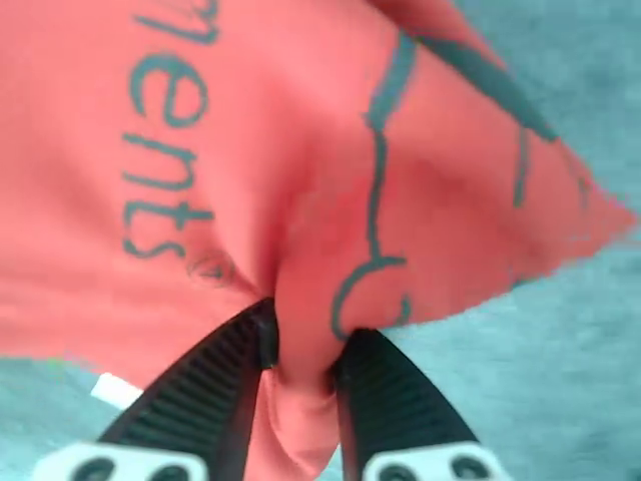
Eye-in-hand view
(1) Which object has the greater depth, the spot at pixel (484, 50) or the spot at pixel (8, 373)? Format: JSON
Solution: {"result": "spot at pixel (8, 373)"}
(2) How far off is the red shirt seen at (250, 150) from the spot at pixel (575, 313), in millimeters? Format: JSON
Solution: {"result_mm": 106}
(3) how far behind the spot at pixel (448, 29), depth-wise, is the spot at pixel (495, 296), in millimeters? Format: JSON
Solution: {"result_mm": 41}
